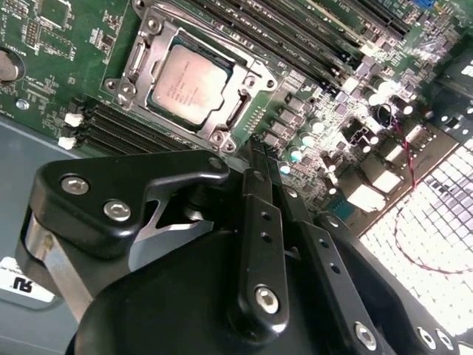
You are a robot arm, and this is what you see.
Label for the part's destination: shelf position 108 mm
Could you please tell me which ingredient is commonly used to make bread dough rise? Yeast
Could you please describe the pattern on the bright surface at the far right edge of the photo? It has a grid-like pattern of thin crossing lines.
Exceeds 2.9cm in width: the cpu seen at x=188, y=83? Yes.
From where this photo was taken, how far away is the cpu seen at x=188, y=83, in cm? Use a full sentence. Looking through the camera, the cpu seen at x=188, y=83 is about 19.2cm away.
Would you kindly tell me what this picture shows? A black robotic gripper with metal screws is held over a green computer motherboard with a processor in its socket and memory slots on either side.
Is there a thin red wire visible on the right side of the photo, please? Yes, a thin red wire runs down the right side.
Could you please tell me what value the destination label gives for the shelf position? 108 mm
